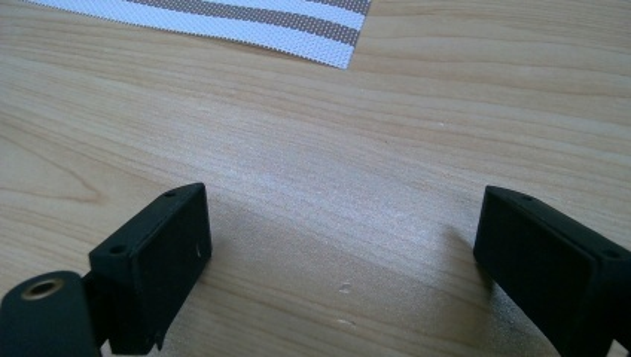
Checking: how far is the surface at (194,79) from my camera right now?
around 0.137 meters
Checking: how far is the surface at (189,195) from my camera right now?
around 0.078 meters
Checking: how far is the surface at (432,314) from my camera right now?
around 0.095 meters
